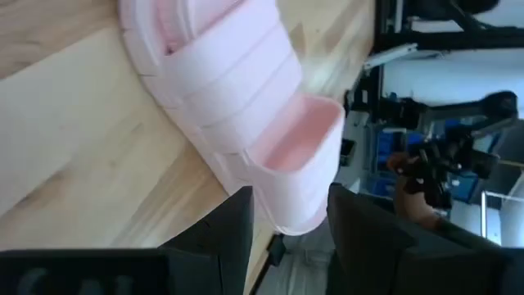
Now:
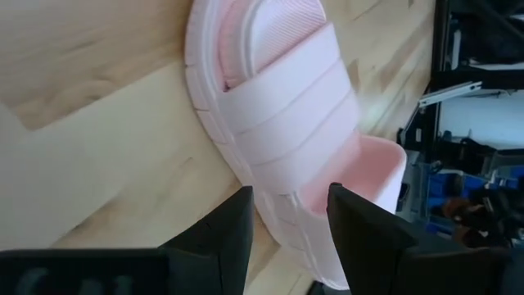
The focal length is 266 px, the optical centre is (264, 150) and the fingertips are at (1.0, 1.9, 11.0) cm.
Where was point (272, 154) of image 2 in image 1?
[219, 115]
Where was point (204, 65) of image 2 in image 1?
[142, 29]
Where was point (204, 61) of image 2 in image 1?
[142, 24]
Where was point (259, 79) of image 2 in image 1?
[200, 42]
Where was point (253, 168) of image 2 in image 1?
[203, 130]
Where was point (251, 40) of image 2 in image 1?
[189, 3]
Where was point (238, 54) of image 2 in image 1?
[177, 17]
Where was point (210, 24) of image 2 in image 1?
out of view
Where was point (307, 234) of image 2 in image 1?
[261, 189]
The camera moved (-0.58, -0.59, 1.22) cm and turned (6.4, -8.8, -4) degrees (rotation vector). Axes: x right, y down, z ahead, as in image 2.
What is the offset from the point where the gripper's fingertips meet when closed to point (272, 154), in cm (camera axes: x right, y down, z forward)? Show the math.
Same point in image 1: (219, 115)
Lens distortion: small
Without the rotation = (219, 115) rotated by (-6.4, 8.8, 4) degrees = (262, 144)
Shift in x = 262 - 272 = -10 px
Pixels from centre = 262 - 264 = -2 px
Depth = (focal length · move right - pixels from centre · move ahead) / shift = (266 · (-0.58) - (-2) · 1.22) / (-10) = (-154.28 - (-2.44)) / (-10) = -151.84 / (-10) = 15.2 cm
Right of the camera = (x - centre x) · depth / focal length = (272 - 264) · 15.2 / 266 = 0.5 cm
Down from the camera = (y - centre y) · depth / focal length = (154 - 150) · 15.2 / 266 = 0.2 cm
Offset = (right, down, depth) - fingertips = (0.5, 0.2, 15.2) - (1.0, 1.9, 11.0) = (-0.5, -1.7, 4.2) cm
Between the fingers? no
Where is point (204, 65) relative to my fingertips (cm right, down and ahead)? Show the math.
Same point in image 1: (142, 29)
Lens distortion: small
Without the rotation = (142, 29) rotated by (-6.4, 8.8, 4) degrees = (199, 62)
Shift in x = 199 - 204 = -5 px, too small to triangulate
Estimated depth ≈ 14.0 cm
Right of the camera = (x - centre x) · depth / focal length = (204 - 264) · 14.0 / 266 = -3.2 cm
Down from the camera = (y - centre y) · depth / focal length = (65 - 150) · 14.0 / 266 = -4.5 cm
Offset = (right, down, depth) - fingertips = (-3.2, -4.5, 14.0) - (1.0, 1.9, 11.0) = (-4.2, -6.4, 3.0) cm
Between the fingers? no
